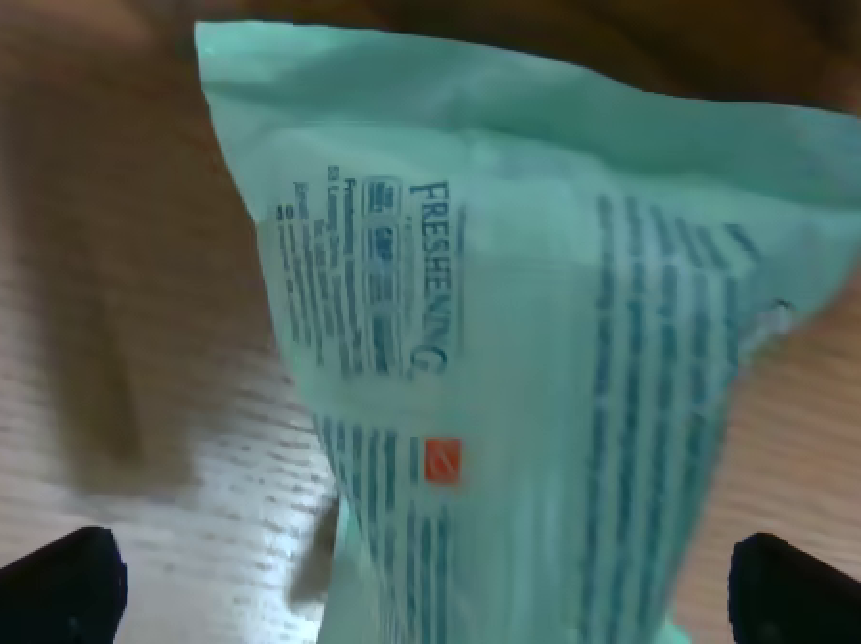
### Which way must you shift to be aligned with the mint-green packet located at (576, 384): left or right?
right

